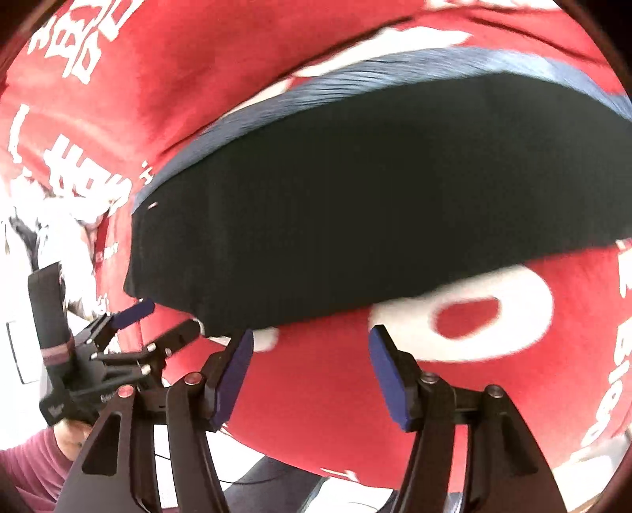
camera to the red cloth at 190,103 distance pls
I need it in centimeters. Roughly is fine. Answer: About 24 cm.
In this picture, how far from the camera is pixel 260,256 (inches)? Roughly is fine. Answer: It's roughly 7 in from the lens.
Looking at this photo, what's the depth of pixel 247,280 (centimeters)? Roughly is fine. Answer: Its depth is about 19 cm.
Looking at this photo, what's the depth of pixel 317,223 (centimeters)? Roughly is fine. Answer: 16 cm.
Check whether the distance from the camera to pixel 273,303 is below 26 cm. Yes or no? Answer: Yes
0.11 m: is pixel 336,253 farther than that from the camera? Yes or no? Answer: Yes
